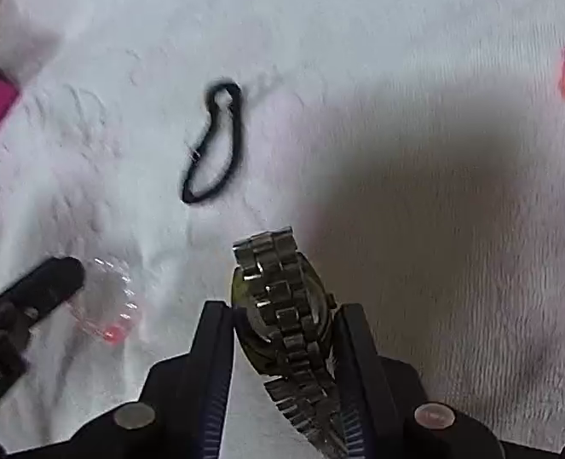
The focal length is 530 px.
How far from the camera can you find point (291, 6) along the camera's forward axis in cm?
29.0

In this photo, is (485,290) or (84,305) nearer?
(485,290)

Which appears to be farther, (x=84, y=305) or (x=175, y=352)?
(x=84, y=305)

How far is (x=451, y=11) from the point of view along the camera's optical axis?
0.215 m

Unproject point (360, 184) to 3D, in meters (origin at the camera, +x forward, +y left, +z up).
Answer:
(0.213, -0.032, 0.018)

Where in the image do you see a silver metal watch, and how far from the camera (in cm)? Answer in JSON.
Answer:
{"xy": [289, 330], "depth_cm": 12.0}

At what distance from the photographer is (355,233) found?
0.207 metres

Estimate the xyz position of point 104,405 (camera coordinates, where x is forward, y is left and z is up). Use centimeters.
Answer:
(25.5, 9.3, -9.5)

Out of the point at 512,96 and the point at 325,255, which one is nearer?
the point at 512,96

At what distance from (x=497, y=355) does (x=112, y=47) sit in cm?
40.8

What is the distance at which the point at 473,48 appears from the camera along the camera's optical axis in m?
0.200

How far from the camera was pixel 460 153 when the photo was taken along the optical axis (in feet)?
0.623

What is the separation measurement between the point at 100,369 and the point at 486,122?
228 mm

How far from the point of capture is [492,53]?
19.3 cm

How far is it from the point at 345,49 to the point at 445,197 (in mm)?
98

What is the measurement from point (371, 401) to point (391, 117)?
15.1 cm

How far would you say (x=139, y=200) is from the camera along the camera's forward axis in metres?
0.305

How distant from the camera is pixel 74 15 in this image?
0.548 metres
